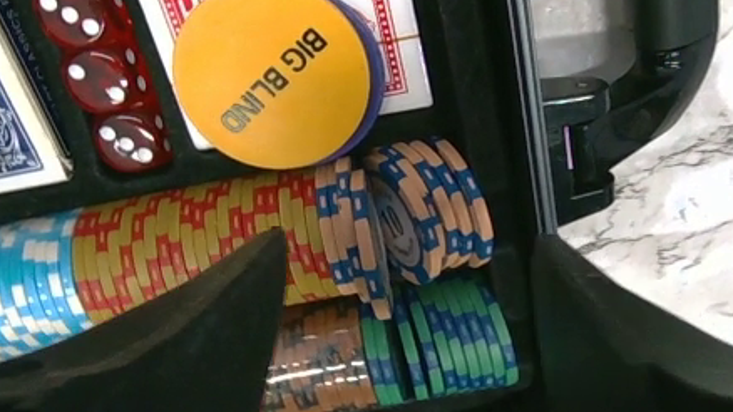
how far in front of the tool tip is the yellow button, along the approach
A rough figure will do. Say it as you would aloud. thirty-nine millimetres
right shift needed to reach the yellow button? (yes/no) no
